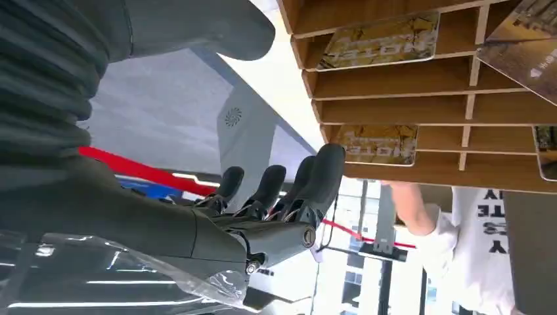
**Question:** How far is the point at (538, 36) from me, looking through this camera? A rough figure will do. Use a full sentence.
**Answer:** The camera is separated from the point at (538, 36) by 13 cm.

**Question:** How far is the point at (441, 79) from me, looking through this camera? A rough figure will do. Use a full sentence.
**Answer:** The camera is separated from the point at (441, 79) by 17 cm.

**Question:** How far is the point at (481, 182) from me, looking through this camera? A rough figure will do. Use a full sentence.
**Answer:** The camera is separated from the point at (481, 182) by 21 cm.

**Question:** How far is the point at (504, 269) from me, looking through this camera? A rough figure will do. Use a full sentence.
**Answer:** The camera is separated from the point at (504, 269) by 75 cm.

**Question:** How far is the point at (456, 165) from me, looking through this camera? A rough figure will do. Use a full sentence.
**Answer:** The camera is separated from the point at (456, 165) by 22 cm.

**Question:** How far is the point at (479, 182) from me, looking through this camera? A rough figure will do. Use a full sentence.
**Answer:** The camera is separated from the point at (479, 182) by 21 cm.

